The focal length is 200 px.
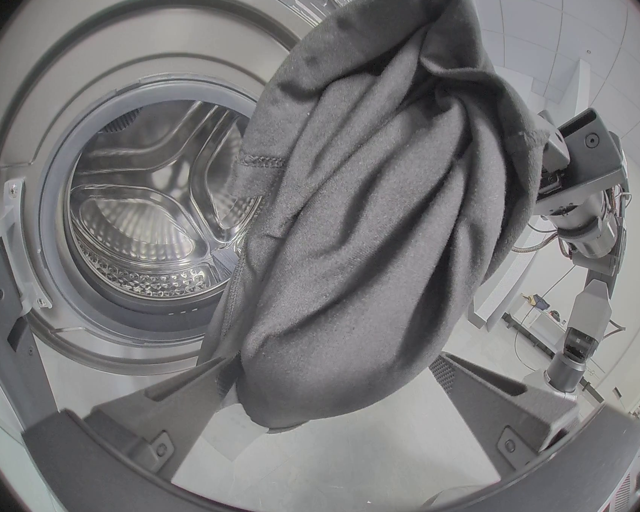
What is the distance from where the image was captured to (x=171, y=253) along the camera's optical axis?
1.415 ft

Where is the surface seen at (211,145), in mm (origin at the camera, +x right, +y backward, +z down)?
(-244, -370, -243)

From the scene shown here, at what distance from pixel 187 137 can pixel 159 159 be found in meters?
0.072

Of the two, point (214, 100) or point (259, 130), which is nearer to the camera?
point (259, 130)

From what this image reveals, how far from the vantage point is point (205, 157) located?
1.226ft

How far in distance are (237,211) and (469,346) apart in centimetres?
160.1

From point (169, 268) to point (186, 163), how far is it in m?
0.256

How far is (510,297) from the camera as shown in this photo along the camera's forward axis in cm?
121.1

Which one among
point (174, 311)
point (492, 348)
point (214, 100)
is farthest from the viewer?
point (492, 348)

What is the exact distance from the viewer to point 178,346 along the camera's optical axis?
0.239m

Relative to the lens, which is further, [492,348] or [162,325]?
[492,348]

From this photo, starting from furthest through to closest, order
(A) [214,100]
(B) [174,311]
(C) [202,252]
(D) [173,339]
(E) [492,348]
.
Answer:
(E) [492,348]
(C) [202,252]
(B) [174,311]
(D) [173,339]
(A) [214,100]

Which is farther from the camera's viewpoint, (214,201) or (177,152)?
(214,201)

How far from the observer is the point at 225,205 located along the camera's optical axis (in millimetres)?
492

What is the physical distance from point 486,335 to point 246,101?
2087 mm

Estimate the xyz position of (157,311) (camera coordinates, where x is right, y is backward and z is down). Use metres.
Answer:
(-0.255, -0.249, 0.087)

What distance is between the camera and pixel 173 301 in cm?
28.3

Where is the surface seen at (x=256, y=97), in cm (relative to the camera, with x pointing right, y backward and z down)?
(-6.1, -14.9, -14.9)

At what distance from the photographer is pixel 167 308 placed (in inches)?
10.51

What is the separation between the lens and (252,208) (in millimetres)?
574

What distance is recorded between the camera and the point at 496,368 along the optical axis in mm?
932

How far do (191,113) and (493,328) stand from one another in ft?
8.289

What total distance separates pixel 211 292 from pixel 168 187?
10.33 inches
